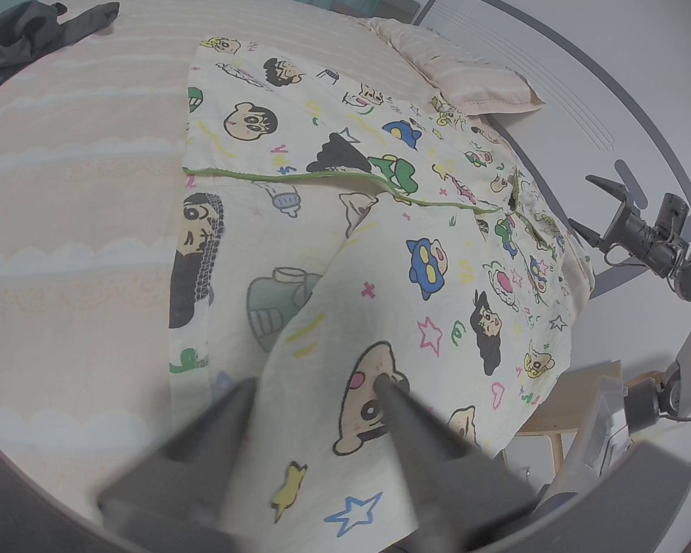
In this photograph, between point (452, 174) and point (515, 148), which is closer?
point (452, 174)

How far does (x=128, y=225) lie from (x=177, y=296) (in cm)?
5.0

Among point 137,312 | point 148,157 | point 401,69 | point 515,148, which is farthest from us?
point 515,148

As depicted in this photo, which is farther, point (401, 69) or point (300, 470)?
point (401, 69)

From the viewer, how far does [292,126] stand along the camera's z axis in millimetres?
152

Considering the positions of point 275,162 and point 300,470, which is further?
point 275,162

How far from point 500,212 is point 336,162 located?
9.48 inches

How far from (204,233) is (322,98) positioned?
188 millimetres

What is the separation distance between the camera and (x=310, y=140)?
15.1 cm

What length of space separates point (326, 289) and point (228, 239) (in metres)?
0.053

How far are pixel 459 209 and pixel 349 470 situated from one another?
224 millimetres

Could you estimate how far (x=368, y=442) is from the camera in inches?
3.75

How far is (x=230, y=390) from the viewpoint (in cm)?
8.0

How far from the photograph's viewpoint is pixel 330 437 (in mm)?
91

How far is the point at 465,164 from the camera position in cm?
25.7

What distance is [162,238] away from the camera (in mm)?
90

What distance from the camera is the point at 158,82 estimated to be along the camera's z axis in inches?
4.69

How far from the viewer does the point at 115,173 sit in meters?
0.086

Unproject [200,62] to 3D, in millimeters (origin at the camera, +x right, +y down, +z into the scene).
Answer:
(-126, -193, 137)

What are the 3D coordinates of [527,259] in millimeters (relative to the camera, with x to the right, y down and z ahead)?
(240, -18, 272)

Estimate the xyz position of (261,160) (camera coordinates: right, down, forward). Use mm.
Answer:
(-51, -72, 130)

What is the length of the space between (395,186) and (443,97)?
570 millimetres

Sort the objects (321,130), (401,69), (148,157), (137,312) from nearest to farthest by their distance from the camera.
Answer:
(137,312), (148,157), (321,130), (401,69)
